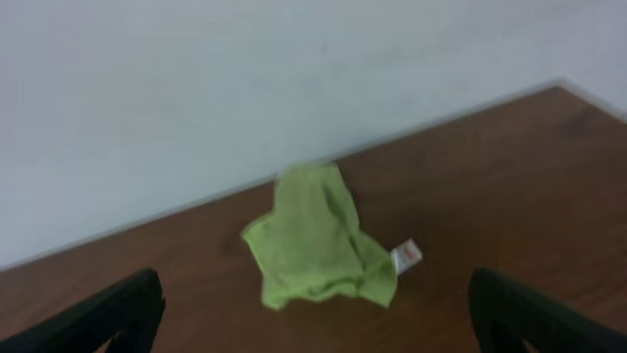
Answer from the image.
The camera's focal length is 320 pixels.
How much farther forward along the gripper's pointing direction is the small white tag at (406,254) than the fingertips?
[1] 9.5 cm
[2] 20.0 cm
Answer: [2] 20.0 cm
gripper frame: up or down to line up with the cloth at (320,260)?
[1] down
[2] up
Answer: [1] down
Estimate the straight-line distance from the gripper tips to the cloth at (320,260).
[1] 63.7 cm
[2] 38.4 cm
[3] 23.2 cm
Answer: [3] 23.2 cm
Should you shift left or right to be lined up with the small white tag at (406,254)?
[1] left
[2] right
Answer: [2] right
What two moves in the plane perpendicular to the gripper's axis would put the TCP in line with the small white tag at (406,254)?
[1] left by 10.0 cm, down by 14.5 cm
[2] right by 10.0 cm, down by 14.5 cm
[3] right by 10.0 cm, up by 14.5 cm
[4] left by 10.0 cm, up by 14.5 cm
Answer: [2] right by 10.0 cm, down by 14.5 cm
